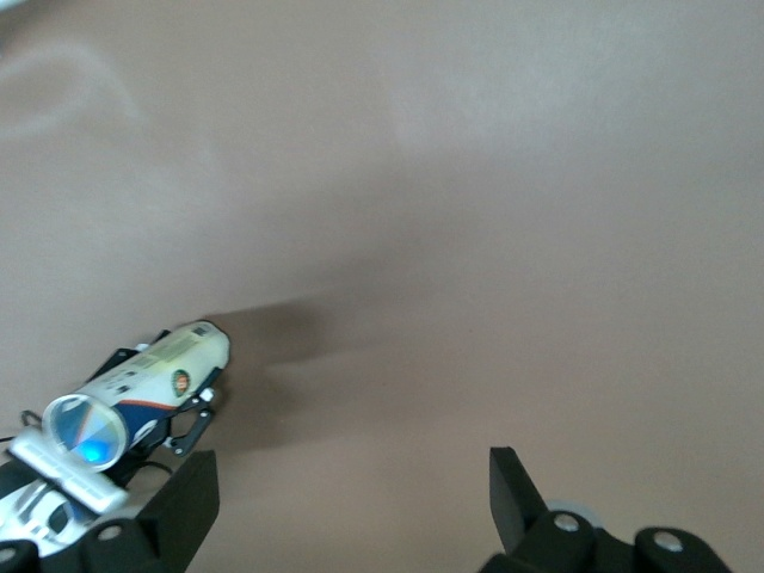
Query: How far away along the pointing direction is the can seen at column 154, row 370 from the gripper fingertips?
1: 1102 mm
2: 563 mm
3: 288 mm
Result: 3
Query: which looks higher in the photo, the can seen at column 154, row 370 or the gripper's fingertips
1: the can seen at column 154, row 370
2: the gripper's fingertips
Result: 1
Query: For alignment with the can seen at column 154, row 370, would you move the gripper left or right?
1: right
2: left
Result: 2
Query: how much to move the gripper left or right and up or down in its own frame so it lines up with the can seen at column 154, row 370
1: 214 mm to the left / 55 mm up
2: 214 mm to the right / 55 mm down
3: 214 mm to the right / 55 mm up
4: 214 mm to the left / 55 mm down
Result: 4
